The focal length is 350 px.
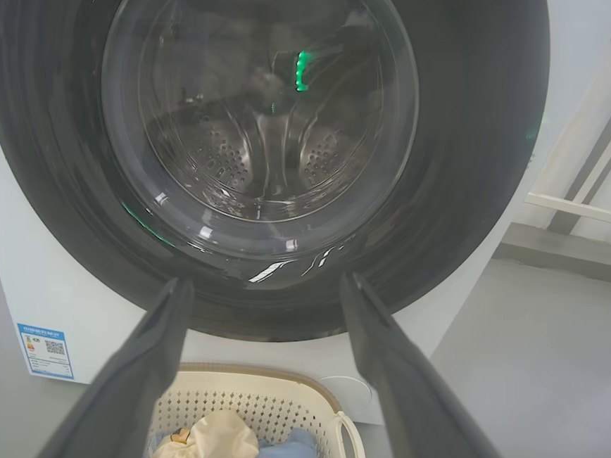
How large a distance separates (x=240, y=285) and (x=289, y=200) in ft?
0.39

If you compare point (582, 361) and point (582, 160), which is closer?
point (582, 361)

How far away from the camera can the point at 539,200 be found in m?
1.40

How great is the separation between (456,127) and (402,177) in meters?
0.07

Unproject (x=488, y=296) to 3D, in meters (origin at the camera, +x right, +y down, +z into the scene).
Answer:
(0.566, 0.212, 1.103)

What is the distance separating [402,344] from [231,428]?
1.469ft

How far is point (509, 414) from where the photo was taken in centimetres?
70.9

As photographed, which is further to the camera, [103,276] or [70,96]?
[103,276]

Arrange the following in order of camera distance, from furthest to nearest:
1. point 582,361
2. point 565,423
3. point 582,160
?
point 582,160
point 582,361
point 565,423

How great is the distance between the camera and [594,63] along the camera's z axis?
0.34 metres

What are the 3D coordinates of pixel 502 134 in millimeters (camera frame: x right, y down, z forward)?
(167, -80, 310)

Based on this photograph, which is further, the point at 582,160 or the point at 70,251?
the point at 582,160

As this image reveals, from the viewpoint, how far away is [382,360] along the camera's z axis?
0.259 ft

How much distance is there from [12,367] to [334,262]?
57.2 cm

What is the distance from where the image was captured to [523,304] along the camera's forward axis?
110.8 centimetres

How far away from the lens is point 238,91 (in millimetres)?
360

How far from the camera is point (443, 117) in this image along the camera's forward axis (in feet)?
1.05

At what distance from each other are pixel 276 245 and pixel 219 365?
0.677 feet

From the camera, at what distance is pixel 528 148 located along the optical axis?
1.021 feet

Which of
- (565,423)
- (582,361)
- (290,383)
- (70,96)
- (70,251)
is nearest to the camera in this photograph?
(70,96)

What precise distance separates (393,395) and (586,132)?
5.494ft

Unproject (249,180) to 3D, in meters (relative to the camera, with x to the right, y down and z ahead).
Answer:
(-0.066, -0.056, 0.407)

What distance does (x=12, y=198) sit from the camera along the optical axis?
358 mm
